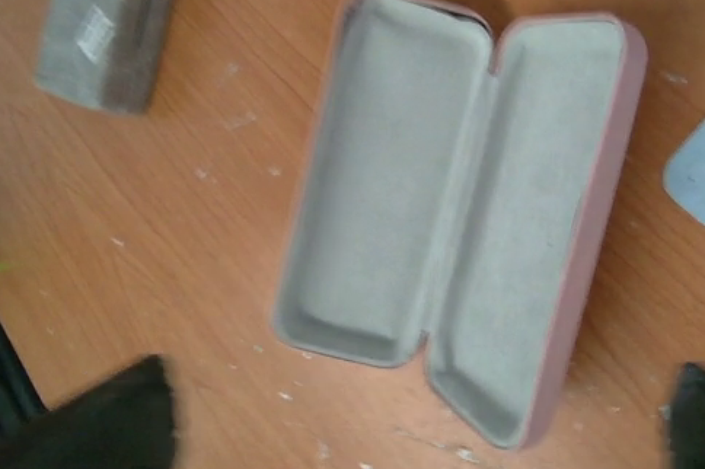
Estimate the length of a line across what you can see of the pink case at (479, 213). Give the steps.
Physical size ≈ 12.7 cm
Edge pixels: (306, 173), (600, 241)
Size in the image = √((600 − 306)² + (241 − 173)²) = 302 px
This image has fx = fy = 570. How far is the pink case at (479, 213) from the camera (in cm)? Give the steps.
Distance = focal length × physical size ÷ size in the image = 570 × 12.7 ÷ 302 = 24.0 cm
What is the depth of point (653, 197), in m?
0.23
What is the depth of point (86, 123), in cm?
38.0
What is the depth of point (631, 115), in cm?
19.9
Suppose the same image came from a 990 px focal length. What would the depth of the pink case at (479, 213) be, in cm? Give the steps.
Distance = focal length × physical size ÷ size in the image = 990 × 12.7 ÷ 302 = 41.6 cm
